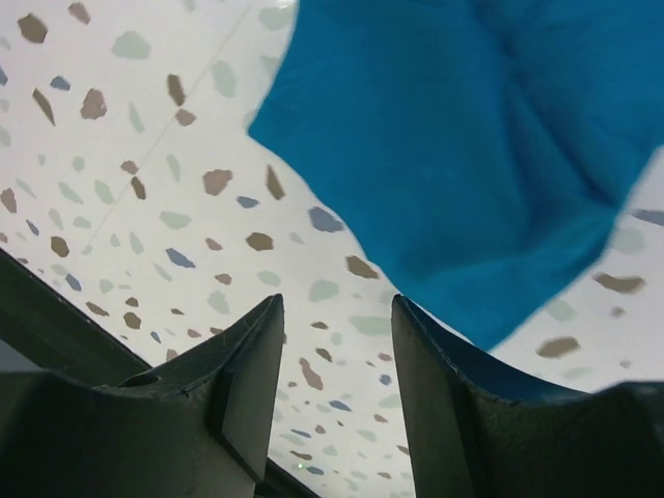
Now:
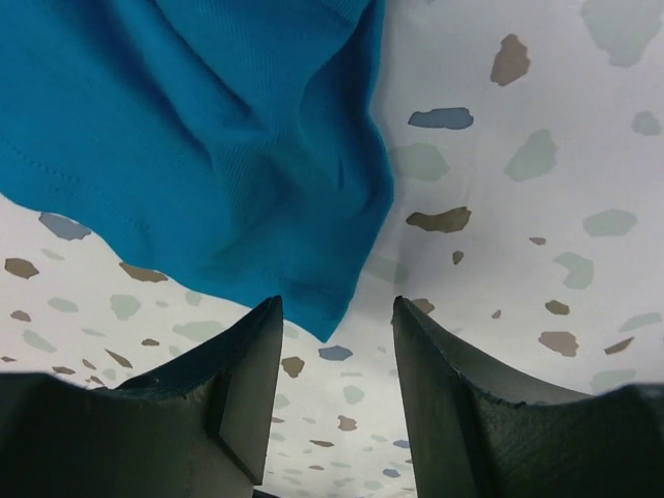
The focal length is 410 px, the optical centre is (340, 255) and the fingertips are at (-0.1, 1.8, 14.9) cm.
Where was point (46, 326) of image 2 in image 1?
[238, 292]
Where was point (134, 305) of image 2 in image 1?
[331, 291]
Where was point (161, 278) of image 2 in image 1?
[373, 276]
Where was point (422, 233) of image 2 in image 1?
[601, 290]
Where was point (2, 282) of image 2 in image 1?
[234, 249]
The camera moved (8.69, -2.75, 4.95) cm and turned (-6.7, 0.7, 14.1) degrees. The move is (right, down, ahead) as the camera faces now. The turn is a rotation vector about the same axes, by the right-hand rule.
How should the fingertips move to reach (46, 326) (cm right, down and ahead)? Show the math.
Same point in image 1: (238, 292)
Lens distortion: small
Corrected for the turn = (238, 292) rotated by (6.7, -0.7, -14.1) degrees = (240, 269)
Shift in x = 240 − 46 = 194 px
Pixels from centre = 240 − 340 = -100 px
Depth = (focal length × move right − pixels from centre × move ahead) ÷ shift = (410 × 8.69 − (-100) × 4.95) ÷ 194 = (3562.9 − (-495)) ÷ 194 = 4057.9 ÷ 194 = 20.9 cm
Right of the camera ≈ -15.2 cm
Down from the camera ≈ 3.7 cm
From the fingertips = (right, down, depth) − fingertips = (-15.2, 3.7, 20.9) − (-0.1, 1.8, 14.9) = (-15.1, 1.9, 6.0) cm
Between the fingers? no
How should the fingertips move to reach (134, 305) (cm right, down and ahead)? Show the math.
Same point in image 1: (331, 291)
Lens distortion: small
Corrected for the turn = (331, 291) rotated by (6.7, -0.7, -14.1) degrees = (329, 245)
Shift in x = 329 − 134 = 195 px
Pixels from centre = 329 − 340 = -11 px
Depth = (focal length × move right − pixels from centre × move ahead) ÷ shift = (410 × 8.69 − (-11) × 4.95) ÷ 195 = (3562.9 − (-54.45)) ÷ 195 = 3617.35 ÷ 195 = 18.6 cm
Right of the camera = (x − centre x) × depth ÷ focal length = (134 − 340) × 18.6 ÷ 410 = -9.3 cm
Down from the camera = (y − centre y) × depth ÷ focal length = (305 − 255) × 18.6 ÷ 410 = 2.3 cm
From the fingertips = (right, down, depth) − fingertips = (-9.3, 2.3, 18.6) − (-0.1, 1.8, 14.9) = (-9.2, 0.5, 3.7) cm
Between the fingers? no
